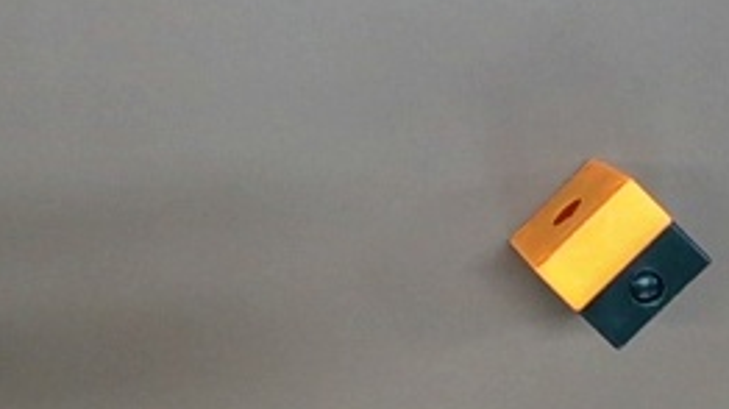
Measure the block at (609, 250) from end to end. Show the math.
True size ~ 8.9 cm
Edges: (553, 194), (663, 304)
Size in pixels = sqrt((663 - 553)**2 + (304 - 194)**2) = 156 px
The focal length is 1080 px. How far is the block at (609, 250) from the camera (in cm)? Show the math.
Distance from the camera = focal length * true size / size in pixels = 1080 * 8.9 / 156 = 61.6 cm
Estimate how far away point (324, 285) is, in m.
0.656
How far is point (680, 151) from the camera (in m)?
0.642
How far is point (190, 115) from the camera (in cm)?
64.6
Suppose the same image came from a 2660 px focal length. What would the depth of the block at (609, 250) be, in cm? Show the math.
Distance from the camera = focal length * true size / size in pixels = 2660 * 8.9 / 156 = 151.8 cm
